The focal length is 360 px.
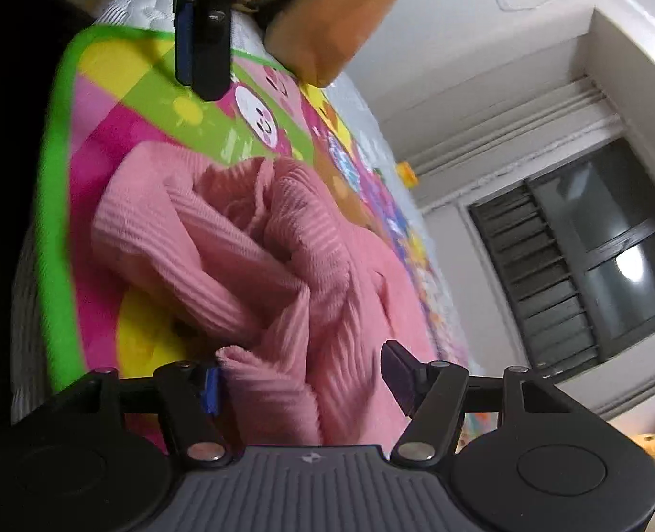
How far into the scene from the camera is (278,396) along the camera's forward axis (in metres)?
0.107

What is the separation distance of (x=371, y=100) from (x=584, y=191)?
5.572ft

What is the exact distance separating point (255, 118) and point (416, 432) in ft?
0.999

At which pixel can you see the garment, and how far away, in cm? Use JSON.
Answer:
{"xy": [258, 250], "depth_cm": 12.5}

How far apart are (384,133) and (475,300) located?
1283mm

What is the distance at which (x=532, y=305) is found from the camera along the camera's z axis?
7.022 feet

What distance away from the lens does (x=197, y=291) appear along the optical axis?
11.3 cm

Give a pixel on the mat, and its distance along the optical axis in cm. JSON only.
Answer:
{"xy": [58, 178], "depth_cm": 11.1}

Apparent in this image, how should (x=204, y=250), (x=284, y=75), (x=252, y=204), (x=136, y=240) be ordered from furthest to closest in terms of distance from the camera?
(x=284, y=75), (x=252, y=204), (x=204, y=250), (x=136, y=240)

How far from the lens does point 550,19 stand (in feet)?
5.044

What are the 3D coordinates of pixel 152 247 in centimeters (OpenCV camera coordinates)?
(-5.5, -0.6, 10.3)

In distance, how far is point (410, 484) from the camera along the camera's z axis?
49 mm

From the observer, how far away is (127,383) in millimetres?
78

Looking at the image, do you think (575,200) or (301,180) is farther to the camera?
(575,200)

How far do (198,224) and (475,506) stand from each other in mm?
118

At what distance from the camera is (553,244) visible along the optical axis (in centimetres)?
215.4

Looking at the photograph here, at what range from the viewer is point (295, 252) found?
0.406ft

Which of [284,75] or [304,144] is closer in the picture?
[304,144]

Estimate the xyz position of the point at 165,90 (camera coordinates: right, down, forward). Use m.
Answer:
(-0.106, -0.116, 0.197)

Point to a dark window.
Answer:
(594, 265)
